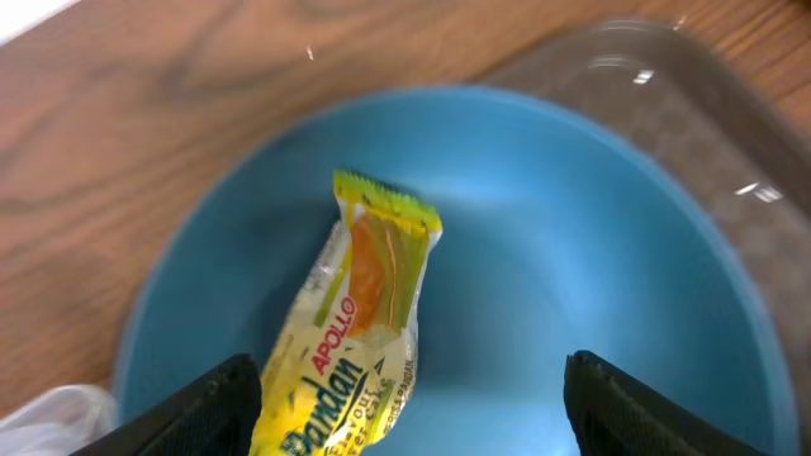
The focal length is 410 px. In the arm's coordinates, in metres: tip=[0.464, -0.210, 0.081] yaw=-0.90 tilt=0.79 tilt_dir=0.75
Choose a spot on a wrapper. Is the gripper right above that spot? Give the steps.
Wrapper: pixel (361, 331)
Spot straight below the gripper: (419, 371)
Offset right in the image: about -0.022 m
Offset up in the image: about 0.015 m
Image right, in the arm's axes = (cos(yaw), sin(yaw)) = (cos(-0.90), sin(-0.90)) = (0.622, -0.783)
Image up, in the arm's axes = (-sin(yaw), cos(yaw)) = (0.783, 0.622)
Move = offset right * image right + offset up * image up = -0.022 * (0.622, -0.783) + 0.015 * (0.783, 0.622) = (-0.002, 0.027) m
Goal = tip + move = (0.464, -0.210) + (-0.002, 0.027) = (0.462, -0.183) m
Distance to move = sqrt((-0.002)^2 + 0.027^2) = 0.027 m
Lined up (within 0.02 m)? 0.027 >= 0.02, so no
